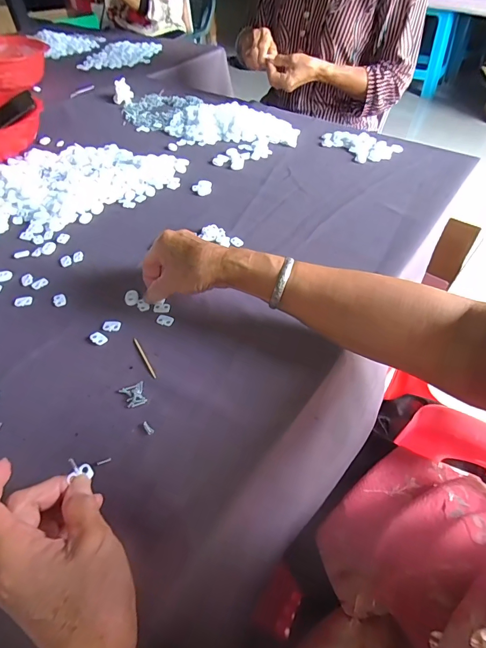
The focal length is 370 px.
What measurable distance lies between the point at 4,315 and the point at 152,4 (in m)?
1.505

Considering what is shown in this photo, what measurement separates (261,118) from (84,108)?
439 mm

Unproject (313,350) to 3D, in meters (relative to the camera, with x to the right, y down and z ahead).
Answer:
(0.074, 0.027, 0.392)

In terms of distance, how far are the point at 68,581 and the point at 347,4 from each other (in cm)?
106.5

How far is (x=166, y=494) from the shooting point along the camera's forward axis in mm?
295

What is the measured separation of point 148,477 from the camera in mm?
305

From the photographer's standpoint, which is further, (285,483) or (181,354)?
(181,354)

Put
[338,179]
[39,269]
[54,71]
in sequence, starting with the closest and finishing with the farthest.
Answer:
[39,269], [338,179], [54,71]

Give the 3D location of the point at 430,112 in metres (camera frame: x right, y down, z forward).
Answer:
(1.157, -1.302, 2.290)

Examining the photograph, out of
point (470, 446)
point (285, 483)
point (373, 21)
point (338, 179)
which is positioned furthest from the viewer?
point (373, 21)

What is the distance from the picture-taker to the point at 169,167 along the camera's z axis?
25.97 inches

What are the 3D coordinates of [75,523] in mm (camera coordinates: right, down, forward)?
(-108, 129, 240)

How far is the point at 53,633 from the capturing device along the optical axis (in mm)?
198

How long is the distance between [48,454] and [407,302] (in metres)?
0.339

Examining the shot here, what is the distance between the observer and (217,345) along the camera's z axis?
399mm

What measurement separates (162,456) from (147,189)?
45.8cm

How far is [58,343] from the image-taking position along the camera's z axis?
40.5 centimetres

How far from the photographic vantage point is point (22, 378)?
374 millimetres

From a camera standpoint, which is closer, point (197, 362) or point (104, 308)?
point (197, 362)

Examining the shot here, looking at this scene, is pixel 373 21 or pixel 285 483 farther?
pixel 373 21

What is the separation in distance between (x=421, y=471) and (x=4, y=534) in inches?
14.58

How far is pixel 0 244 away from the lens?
527 mm

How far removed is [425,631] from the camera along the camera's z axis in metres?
0.212
